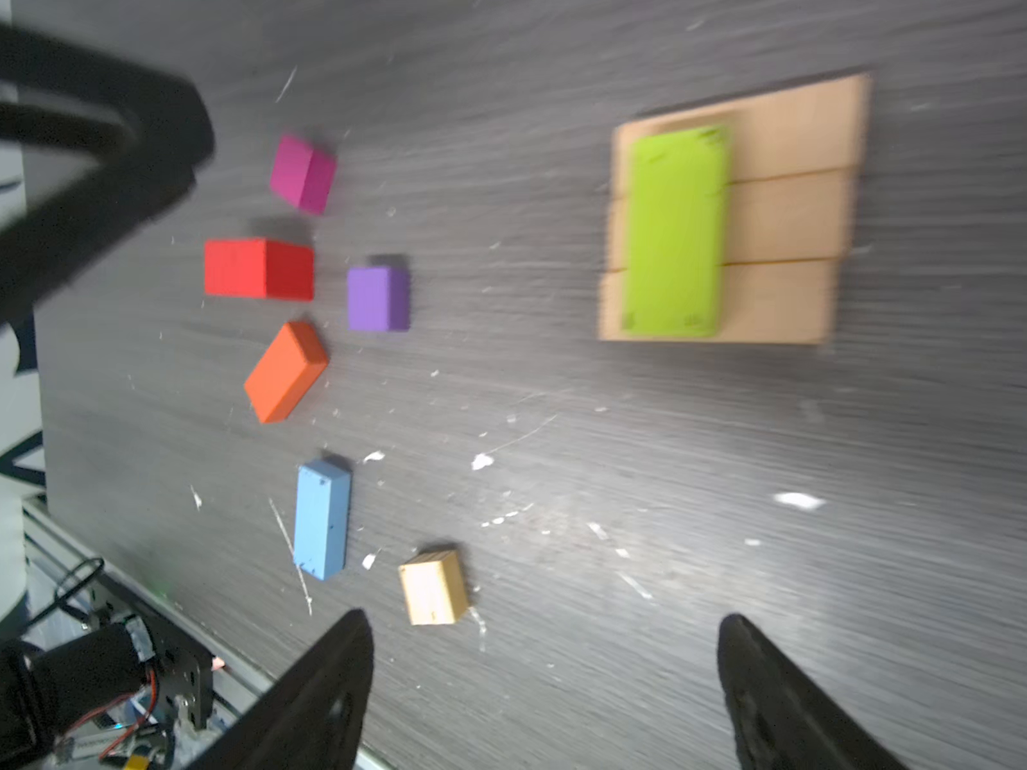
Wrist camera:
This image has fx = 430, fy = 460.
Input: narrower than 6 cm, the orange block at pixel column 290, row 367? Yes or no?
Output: Yes
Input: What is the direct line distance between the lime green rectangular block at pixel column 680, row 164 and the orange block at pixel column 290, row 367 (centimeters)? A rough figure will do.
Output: 23
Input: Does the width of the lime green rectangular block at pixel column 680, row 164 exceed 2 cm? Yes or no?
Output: Yes
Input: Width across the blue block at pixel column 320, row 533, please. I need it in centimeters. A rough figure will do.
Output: 3
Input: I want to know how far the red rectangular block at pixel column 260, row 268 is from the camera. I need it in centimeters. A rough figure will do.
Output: 23
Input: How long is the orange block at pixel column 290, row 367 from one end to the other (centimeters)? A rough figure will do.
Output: 6
